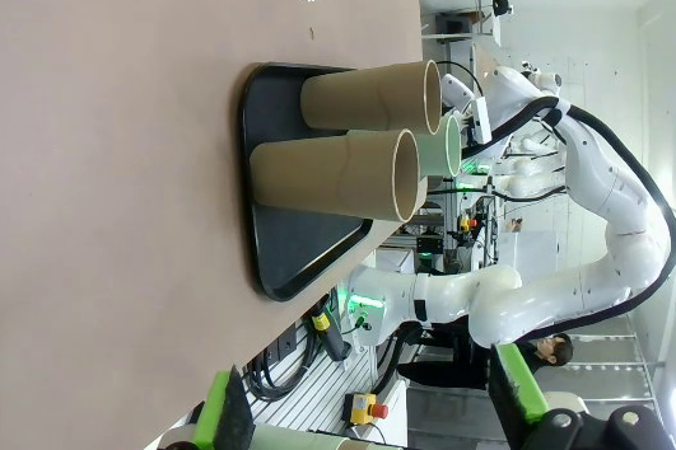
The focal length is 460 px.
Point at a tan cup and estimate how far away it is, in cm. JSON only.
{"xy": [391, 97], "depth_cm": 48.4}
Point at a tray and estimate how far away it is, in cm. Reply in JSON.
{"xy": [294, 243], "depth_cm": 54.3}
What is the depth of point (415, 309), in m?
0.951
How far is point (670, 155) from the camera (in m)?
4.067
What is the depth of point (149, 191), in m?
0.325
